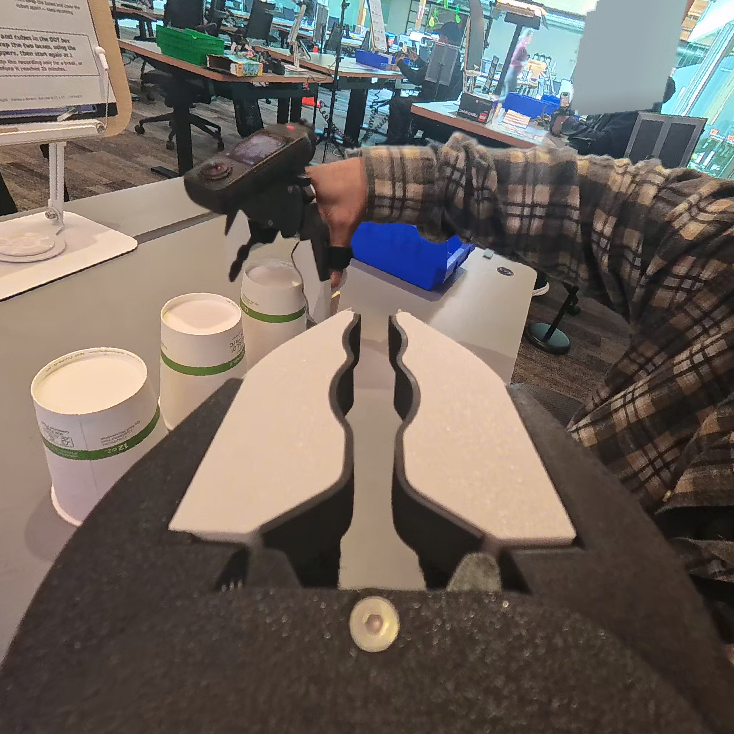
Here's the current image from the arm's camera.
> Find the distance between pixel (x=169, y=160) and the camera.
291.0 cm
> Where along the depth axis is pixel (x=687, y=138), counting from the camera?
141.4 cm
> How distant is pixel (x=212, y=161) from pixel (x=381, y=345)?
30.1 cm
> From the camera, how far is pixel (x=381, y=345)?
54.1 cm
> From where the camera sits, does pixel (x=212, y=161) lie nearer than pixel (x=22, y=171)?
yes
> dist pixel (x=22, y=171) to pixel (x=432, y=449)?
323.7 cm
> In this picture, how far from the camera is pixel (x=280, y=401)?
8.9 cm
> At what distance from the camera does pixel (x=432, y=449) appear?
7.8 cm
